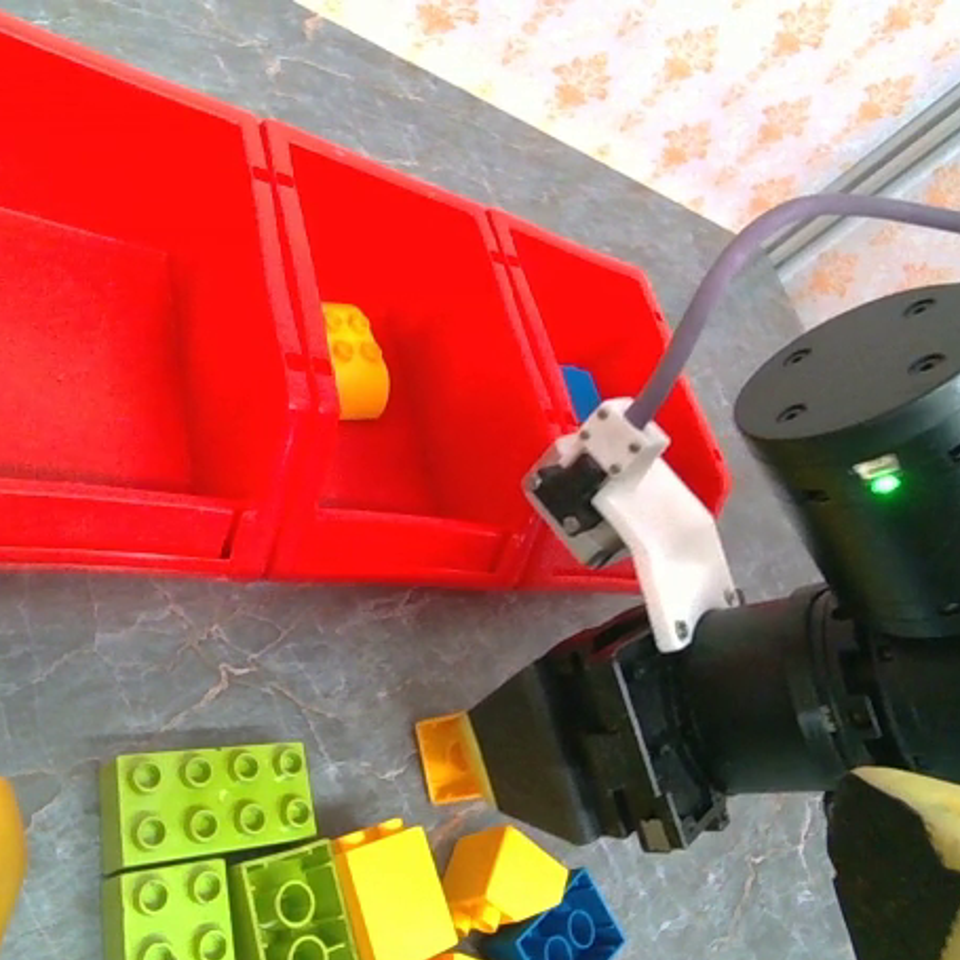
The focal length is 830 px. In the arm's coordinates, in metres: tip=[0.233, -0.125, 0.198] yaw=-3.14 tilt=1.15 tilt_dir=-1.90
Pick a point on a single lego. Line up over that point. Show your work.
Single lego: pixel (357, 359)
Going straight down, the gripper lands at: (8, 956)
Error right in the image: about 0.084 m
Error up in the image: about 0.246 m
Image right, in the arm's axes = (cos(yaw), sin(yaw)) = (cos(-3.14), sin(-3.14)) = (-1.000, -0.002)
Image up, in the arm's axes = (-sin(yaw), cos(yaw)) = (0.002, -1.000)
Move = error right * image right + error up * image up = 0.084 * (-1.000, -0.002) + 0.246 * (0.002, -1.000) = (-0.084, -0.246) m
Target = tip + move = (0.233, -0.125) + (-0.084, -0.246) = (0.149, -0.371) m
Distance to move = sqrt((-0.084)^2 + (-0.246)^2) = 0.260 m
Lined up to begin with (within 0.02 m)? 0.260 >= 0.02, so no
